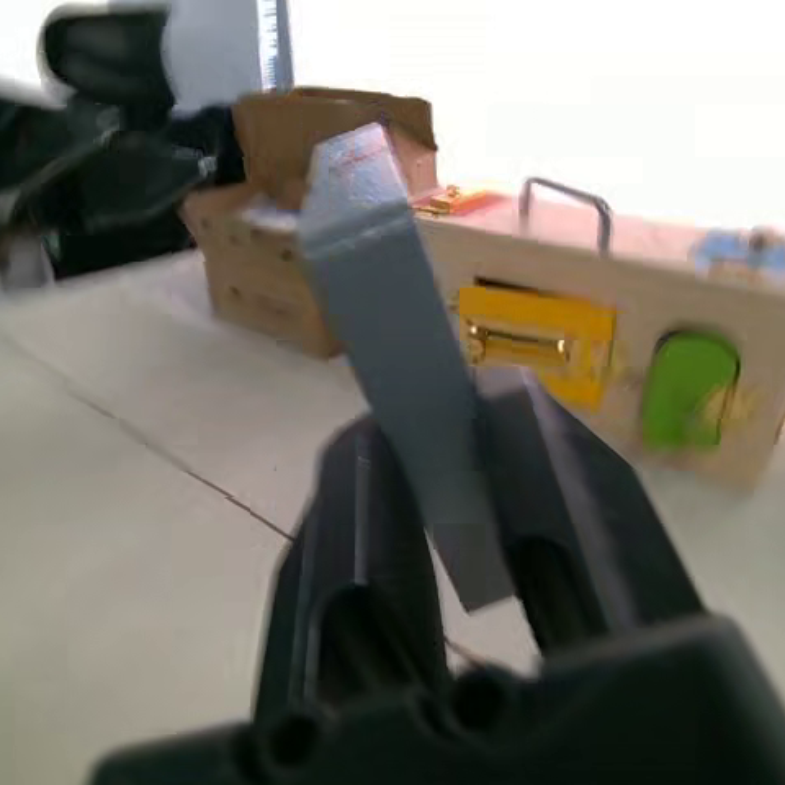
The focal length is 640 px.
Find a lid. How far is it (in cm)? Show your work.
Location: (383, 321)
Edge pixels: (362, 387), (461, 353)
Size in pixels = sqrt((461 - 362)^2 + (387 - 353)^2) = 105 px
Real size ≈ 1.4 cm
Distance from the camera = focal length * real size / size in pixels = 640 * 1.4 / 105 = 8.5 cm
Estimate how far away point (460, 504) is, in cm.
8.9
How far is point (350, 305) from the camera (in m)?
0.080
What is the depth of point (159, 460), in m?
0.449
